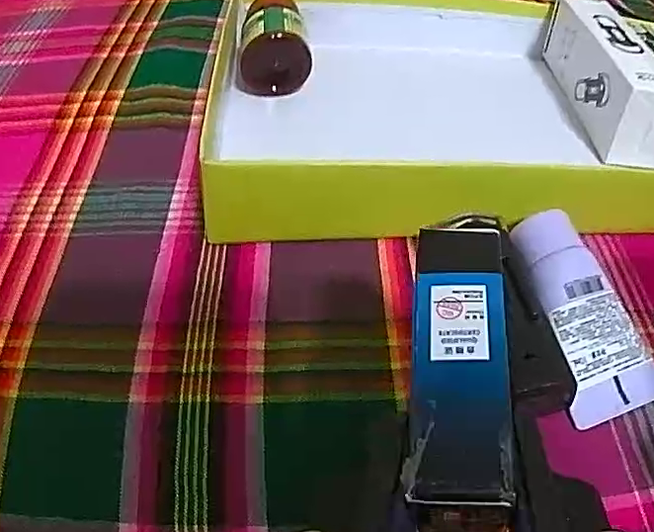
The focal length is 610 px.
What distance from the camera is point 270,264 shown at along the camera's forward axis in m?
0.200

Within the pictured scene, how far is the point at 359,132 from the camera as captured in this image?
0.250 meters

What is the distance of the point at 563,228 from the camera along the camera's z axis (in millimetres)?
182

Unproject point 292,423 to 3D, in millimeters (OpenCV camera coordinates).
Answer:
(-10, 42, 161)

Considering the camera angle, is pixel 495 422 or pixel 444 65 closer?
pixel 495 422

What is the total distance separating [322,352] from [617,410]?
0.295 ft

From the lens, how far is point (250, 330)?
0.182 meters

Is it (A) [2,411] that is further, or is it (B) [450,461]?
(A) [2,411]

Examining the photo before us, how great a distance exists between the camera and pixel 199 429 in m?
0.159

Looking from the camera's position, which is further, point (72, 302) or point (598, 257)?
point (598, 257)

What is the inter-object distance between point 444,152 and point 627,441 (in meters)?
0.137

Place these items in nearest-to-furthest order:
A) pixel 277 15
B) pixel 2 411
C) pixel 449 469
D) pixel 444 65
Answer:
pixel 449 469 → pixel 2 411 → pixel 277 15 → pixel 444 65

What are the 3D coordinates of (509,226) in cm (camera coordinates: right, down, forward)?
(6.4, -1.4, 20.7)

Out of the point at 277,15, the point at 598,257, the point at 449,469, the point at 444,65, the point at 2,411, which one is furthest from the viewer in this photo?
the point at 444,65

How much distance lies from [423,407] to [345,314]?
92 mm

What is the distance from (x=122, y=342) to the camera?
0.581 feet

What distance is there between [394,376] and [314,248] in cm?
5.6

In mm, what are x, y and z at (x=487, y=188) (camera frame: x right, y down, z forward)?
(53, -26, 194)

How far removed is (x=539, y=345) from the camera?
15.5 centimetres

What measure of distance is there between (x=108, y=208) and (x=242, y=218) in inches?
2.34

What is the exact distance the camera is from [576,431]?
0.158 metres

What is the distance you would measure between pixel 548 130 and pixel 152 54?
0.203m

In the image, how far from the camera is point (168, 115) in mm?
259
